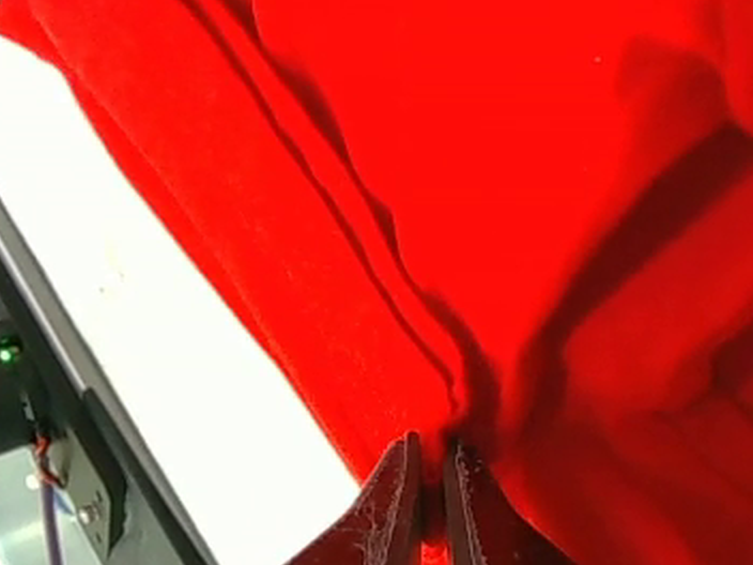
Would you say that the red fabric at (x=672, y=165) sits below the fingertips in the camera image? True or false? False.
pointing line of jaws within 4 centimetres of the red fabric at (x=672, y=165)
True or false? False.
